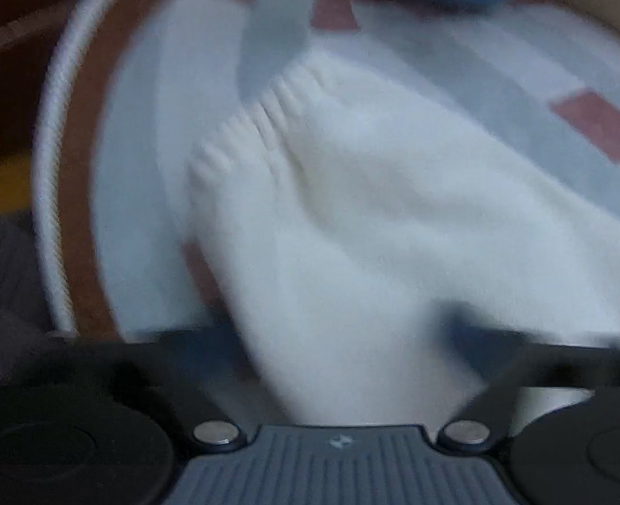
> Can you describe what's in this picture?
A white piece of fabric with a gathered edge lies on a rounded surface patterned in grey, white and reddish-brown, with a dark gripper in the foreground.
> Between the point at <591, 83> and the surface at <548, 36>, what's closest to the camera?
point at <591, 83>
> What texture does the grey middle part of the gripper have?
It has a row of raised parallel ridges.
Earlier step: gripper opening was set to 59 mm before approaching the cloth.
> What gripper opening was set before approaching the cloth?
The gripper opening was set to 59 mm.
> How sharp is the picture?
Blurry and soft
